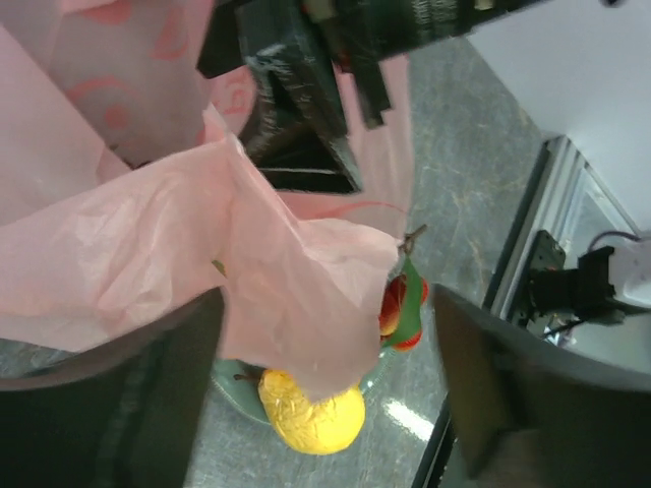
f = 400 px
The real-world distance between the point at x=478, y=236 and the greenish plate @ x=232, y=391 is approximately 38.0cm.
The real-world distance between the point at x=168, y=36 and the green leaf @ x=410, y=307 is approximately 33.0cm.
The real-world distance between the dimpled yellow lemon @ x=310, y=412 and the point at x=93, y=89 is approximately 31.4cm.
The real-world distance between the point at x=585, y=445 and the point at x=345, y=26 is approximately 13.4cm.
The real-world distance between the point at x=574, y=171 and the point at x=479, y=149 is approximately 24.4cm.
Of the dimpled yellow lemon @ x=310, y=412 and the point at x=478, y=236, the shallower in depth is the dimpled yellow lemon @ x=310, y=412.
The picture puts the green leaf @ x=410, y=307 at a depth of 33.0cm.
